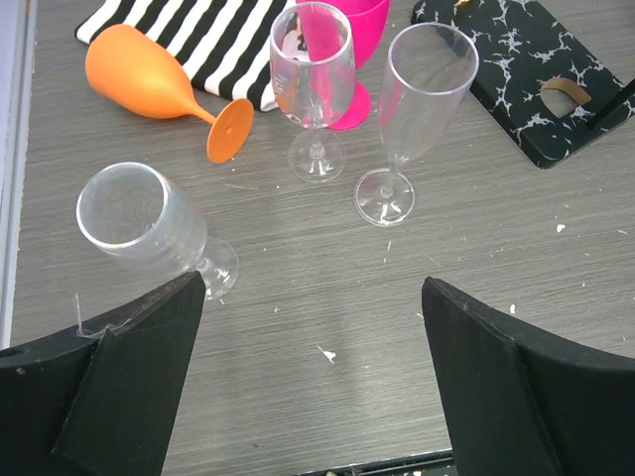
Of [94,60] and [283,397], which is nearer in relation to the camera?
[283,397]

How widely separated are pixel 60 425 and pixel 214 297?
33.9 cm

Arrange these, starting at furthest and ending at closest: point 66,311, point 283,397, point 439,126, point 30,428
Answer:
1. point 66,311
2. point 283,397
3. point 439,126
4. point 30,428

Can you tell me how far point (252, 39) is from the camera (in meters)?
0.49

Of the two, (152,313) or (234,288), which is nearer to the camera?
(152,313)

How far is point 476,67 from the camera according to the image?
0.726ft

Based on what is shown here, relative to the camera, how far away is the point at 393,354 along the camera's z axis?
0.38 m

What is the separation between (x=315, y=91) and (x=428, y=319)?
208mm

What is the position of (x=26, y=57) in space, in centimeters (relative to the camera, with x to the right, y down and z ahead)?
(-38.8, -24.4, 51.2)

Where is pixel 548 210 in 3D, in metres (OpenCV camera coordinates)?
(0.249, -0.032, 0.417)

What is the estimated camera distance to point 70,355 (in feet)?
0.23

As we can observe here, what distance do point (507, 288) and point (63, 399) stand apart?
1.326ft

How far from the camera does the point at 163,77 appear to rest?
0.41 metres

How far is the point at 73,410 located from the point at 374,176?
0.39m

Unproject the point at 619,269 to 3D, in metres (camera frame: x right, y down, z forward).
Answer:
(0.311, 0.030, 0.396)

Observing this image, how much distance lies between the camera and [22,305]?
40.2cm

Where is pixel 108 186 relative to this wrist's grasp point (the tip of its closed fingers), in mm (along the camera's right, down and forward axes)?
(-135, -52, 103)

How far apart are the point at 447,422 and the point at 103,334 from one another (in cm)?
10.2

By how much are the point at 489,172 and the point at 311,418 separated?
0.32 metres

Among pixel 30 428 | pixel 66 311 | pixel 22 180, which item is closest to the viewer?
pixel 30 428

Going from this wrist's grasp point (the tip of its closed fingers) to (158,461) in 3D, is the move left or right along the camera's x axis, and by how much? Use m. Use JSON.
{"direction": "left", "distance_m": 0.043}

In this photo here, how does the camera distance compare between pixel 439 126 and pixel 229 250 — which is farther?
pixel 229 250

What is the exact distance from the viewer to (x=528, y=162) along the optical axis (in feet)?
1.42

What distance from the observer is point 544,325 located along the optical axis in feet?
1.25

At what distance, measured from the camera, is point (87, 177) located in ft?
1.46

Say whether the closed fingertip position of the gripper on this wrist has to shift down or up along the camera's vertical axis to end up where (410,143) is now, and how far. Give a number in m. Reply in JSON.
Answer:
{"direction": "up", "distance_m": 0.083}

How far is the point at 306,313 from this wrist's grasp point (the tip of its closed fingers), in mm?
249
